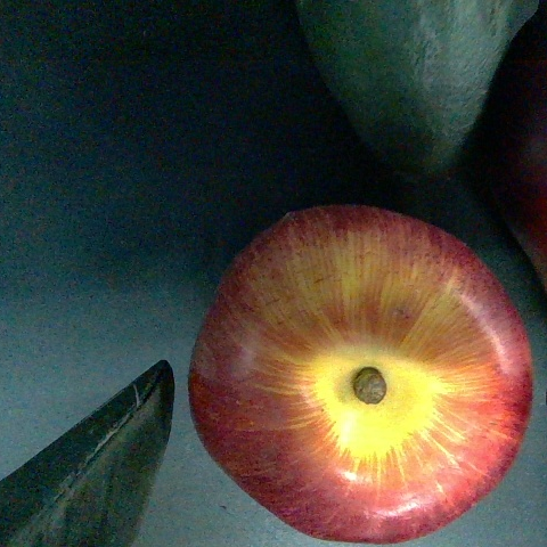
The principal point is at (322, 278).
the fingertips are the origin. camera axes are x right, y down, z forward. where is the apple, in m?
[0.000, -0.004, -0.013]
